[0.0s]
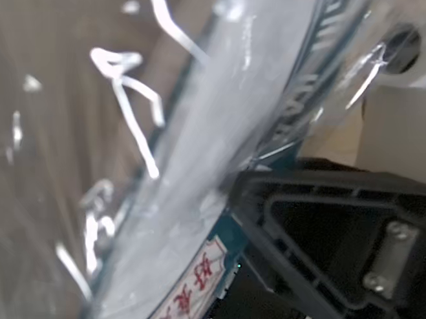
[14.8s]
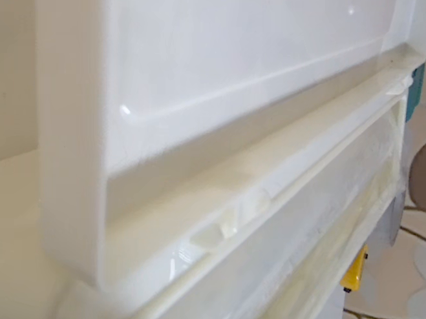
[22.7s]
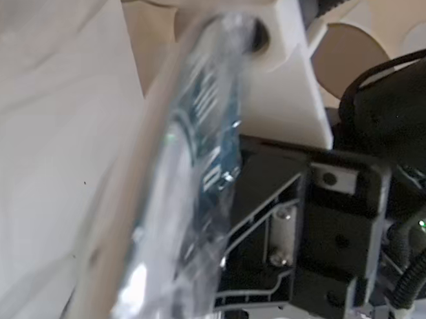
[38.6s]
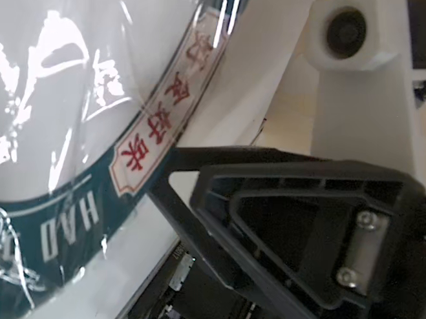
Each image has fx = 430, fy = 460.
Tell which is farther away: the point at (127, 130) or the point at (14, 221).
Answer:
point at (127, 130)
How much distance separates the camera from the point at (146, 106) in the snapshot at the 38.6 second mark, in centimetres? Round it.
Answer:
17
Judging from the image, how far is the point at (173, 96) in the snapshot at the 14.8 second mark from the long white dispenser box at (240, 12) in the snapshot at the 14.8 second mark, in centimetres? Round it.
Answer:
3
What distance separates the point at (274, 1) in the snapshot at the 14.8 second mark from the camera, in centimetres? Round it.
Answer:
13
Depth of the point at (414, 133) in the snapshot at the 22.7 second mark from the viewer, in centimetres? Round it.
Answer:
26
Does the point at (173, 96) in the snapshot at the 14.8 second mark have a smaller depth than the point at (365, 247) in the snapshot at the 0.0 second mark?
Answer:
yep
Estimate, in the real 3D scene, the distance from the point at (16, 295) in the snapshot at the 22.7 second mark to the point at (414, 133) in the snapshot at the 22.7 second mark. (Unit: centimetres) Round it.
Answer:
30
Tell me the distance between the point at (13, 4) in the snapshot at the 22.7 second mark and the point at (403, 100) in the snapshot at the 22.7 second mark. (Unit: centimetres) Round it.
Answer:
29
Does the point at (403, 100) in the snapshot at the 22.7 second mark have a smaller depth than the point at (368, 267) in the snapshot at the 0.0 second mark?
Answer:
nope
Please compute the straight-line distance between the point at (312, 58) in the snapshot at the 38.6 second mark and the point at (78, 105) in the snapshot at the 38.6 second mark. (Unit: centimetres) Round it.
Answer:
17
